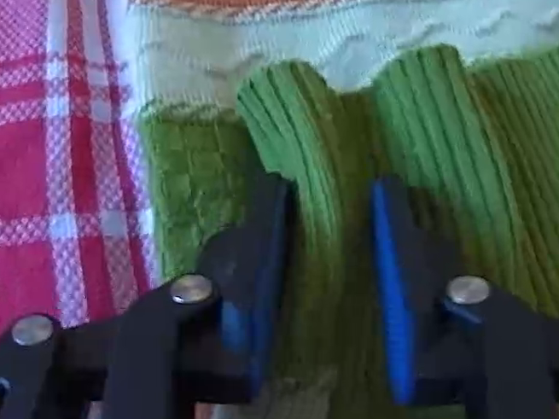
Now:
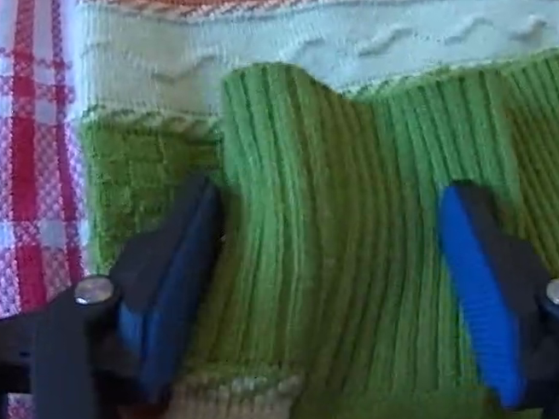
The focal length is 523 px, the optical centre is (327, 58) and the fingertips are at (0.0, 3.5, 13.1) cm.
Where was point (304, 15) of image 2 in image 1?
[344, 13]
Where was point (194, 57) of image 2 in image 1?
[243, 55]
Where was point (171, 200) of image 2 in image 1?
[229, 185]
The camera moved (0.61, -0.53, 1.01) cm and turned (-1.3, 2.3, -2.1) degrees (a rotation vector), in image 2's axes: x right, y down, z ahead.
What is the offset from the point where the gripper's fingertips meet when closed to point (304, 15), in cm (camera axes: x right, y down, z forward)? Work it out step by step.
In image 1: (344, 13)
Lens distortion: small
Without the rotation = (344, 13) rotated by (1.3, -2.3, 2.1) degrees = (325, 1)
Parallax in x = 325 - 304 = 21 px
Pixels from centre = 325 - 327 = -2 px
Depth = (focal length * move right - pixels from centre * move ahead) / parallax = (523 * 0.61 - (-2) * 1.01) / 21 = (319.03 - (-2.02)) / 21 = 321.05 / 21 = 15.3 cm
Right of the camera = (x - centre x) * depth / focal length = (304 - 327) * 15.3 / 523 = -0.7 cm
Down from the camera = (y - centre y) * depth / focal length = (15 - 58) * 15.3 / 523 = -1.3 cm
Offset = (right, down, depth) - fingertips = (-0.7, -1.3, 15.3) - (0.0, 3.5, 13.1) = (-0.7, -4.8, 2.2) cm
Between the fingers? no
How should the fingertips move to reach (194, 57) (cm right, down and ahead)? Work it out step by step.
In image 1: (243, 55)
Lens distortion: too large to triangulate
Depth by eye ≈ 14.0 cm
Right of the camera = (x - centre x) * depth / focal length = (194 - 327) * 14.0 / 523 = -3.6 cm
Down from the camera = (y - centre y) * depth / focal length = (57 - 58) * 14.0 / 523 = 0.0 cm
Offset = (right, down, depth) - fingertips = (-3.6, 0.0, 14.0) - (0.0, 3.5, 13.1) = (-3.6, -3.5, 0.9) cm
Between the fingers? no
